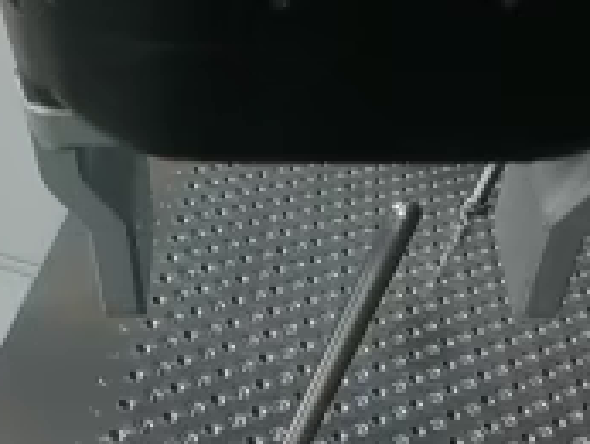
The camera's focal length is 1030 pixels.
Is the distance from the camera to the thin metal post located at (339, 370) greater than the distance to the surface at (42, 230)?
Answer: no
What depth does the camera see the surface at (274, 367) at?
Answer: 0.512 m
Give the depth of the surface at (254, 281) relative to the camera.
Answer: 0.566 m
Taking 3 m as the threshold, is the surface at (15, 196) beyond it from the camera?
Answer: no
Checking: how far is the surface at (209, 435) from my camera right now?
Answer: 0.459 m
